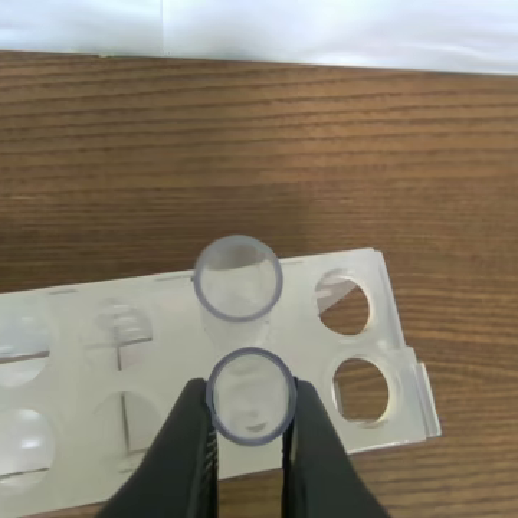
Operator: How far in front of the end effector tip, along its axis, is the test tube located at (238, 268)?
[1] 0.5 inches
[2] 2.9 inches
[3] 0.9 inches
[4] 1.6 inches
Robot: [4] 1.6 inches
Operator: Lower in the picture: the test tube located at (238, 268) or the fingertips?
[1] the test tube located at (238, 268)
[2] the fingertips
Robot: [2] the fingertips
